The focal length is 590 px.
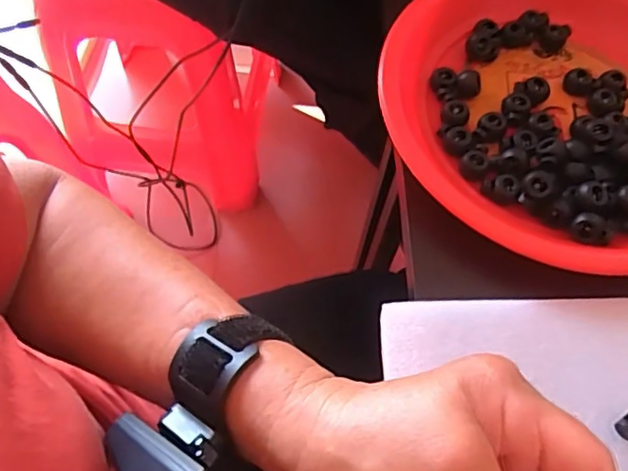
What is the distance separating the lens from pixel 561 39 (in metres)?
0.40

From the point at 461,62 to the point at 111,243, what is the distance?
0.26 metres

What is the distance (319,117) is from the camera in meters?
1.31

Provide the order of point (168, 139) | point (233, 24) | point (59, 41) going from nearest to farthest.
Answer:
point (233, 24) → point (59, 41) → point (168, 139)

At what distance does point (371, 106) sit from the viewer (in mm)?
876

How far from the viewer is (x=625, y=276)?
314 millimetres

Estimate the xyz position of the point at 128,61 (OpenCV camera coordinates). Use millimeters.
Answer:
(-431, -403, 1349)

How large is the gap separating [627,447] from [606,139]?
17.1 cm

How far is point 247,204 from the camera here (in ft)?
3.91

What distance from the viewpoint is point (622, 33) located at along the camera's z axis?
0.40 m

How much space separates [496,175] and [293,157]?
3.054 ft

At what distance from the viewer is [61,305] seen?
0.31 meters

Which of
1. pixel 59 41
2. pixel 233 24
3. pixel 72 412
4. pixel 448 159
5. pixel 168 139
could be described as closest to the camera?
pixel 72 412

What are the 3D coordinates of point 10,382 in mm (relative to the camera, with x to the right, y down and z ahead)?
(-120, 58, 237)

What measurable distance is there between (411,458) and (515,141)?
0.22 metres

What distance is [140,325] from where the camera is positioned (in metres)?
0.29

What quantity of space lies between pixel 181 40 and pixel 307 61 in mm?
178

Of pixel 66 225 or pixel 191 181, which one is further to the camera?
pixel 191 181

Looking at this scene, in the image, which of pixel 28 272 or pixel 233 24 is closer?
pixel 28 272

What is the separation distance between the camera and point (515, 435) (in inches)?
8.54

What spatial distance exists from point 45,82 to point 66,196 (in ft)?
1.93

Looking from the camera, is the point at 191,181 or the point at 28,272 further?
the point at 191,181

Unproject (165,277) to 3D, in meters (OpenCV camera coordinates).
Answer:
(-0.076, 0.021, 0.304)
